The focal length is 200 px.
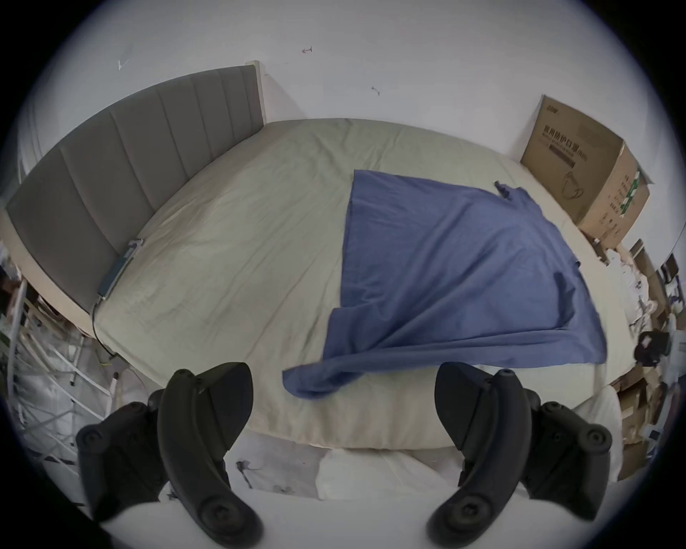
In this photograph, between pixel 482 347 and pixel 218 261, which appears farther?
pixel 218 261

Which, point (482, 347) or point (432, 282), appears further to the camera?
point (432, 282)

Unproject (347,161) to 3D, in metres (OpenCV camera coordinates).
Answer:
(0.011, -0.300, 0.481)

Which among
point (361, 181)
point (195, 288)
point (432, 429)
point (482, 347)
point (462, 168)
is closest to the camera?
point (432, 429)

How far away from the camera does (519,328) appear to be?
226 millimetres

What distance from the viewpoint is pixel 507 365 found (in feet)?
0.64

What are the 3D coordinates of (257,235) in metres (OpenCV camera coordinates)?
(-0.143, -0.067, 0.315)

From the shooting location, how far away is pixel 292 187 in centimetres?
40.2

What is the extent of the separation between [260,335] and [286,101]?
3.761 feet

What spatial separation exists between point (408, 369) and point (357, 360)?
0.184 feet

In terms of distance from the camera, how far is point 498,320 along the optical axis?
0.772ft

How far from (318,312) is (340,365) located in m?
0.07

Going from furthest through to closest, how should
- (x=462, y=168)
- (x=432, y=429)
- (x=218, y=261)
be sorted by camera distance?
(x=462, y=168)
(x=218, y=261)
(x=432, y=429)

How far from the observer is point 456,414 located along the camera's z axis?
0.219 feet

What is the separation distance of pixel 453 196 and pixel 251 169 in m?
0.52

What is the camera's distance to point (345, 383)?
18.6 cm

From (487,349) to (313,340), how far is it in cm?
21.8

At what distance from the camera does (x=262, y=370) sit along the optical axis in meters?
0.19

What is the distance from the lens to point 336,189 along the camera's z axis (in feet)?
1.30

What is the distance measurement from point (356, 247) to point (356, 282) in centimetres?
6.3

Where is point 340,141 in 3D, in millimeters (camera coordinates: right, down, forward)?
(-9, -447, 584)

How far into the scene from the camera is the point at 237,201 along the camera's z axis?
37.9 cm

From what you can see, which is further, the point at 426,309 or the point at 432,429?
the point at 426,309
